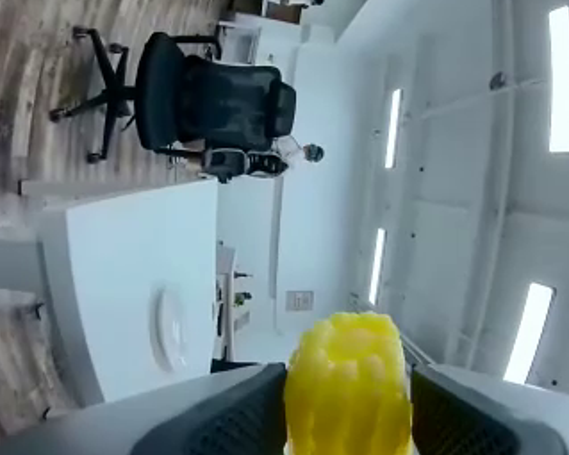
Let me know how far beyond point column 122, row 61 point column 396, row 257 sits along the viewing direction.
2.78 m.
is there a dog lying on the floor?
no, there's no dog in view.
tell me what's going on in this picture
a gripper with dark fingers holds a bumpy yellow thing that looks like corn, in a sideways view of a room with white furniture, a black office chair and a person in the background.
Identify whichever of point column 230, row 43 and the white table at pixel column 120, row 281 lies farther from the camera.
Point column 230, row 43.
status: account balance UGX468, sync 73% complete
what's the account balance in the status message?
UGX468
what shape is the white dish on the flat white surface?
round, like a plate
